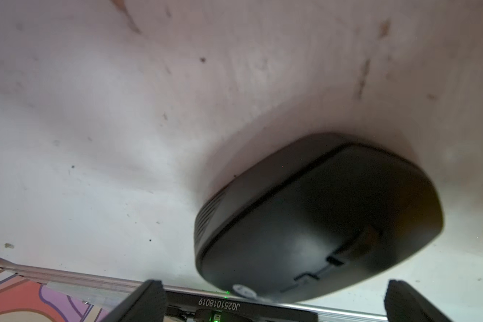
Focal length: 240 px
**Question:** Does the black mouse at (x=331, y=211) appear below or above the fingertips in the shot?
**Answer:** Above

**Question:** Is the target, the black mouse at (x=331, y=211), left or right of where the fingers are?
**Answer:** Right

